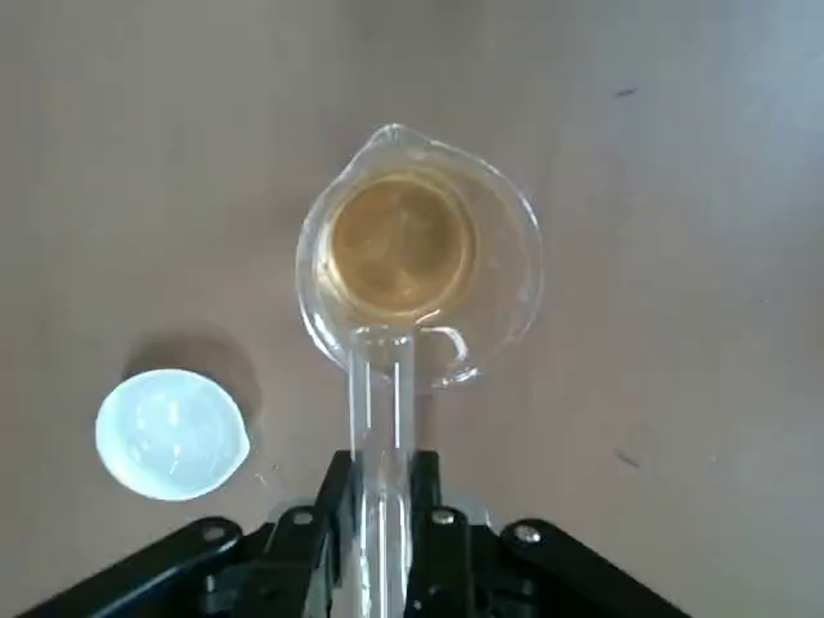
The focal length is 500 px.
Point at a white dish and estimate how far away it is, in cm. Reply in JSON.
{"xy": [170, 431], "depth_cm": 23.6}
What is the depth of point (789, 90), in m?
0.26
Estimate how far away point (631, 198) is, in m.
0.26
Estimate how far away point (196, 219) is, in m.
0.23
